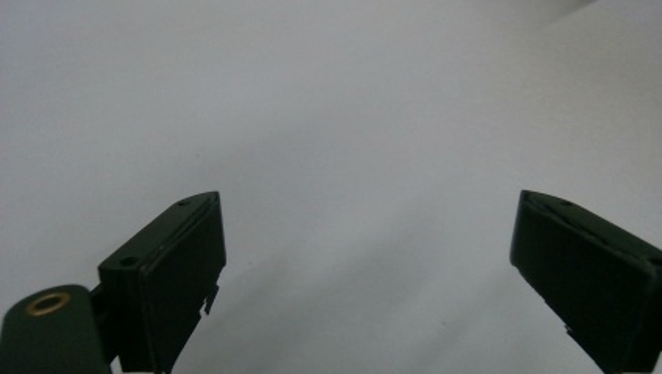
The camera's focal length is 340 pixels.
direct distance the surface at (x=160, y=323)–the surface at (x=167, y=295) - 5 mm
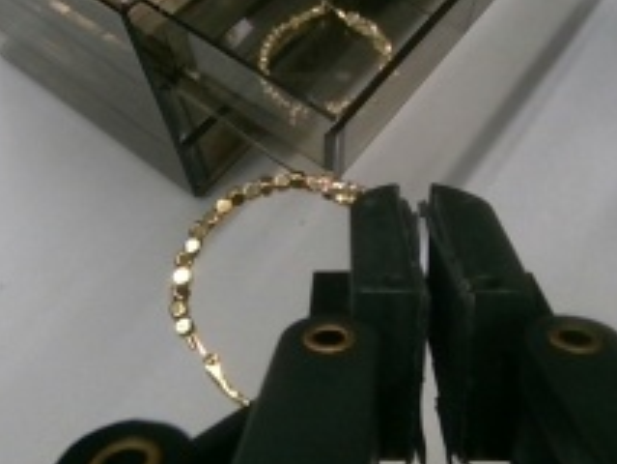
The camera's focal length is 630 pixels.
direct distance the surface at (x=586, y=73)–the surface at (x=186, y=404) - 229 mm
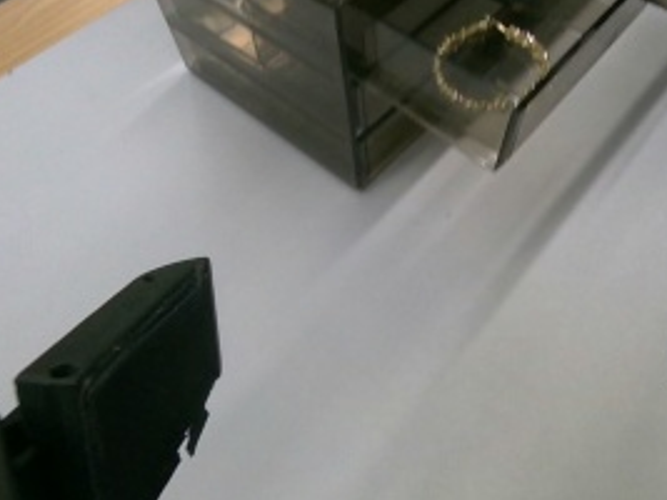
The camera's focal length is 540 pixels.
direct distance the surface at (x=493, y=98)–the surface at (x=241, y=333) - 141 mm
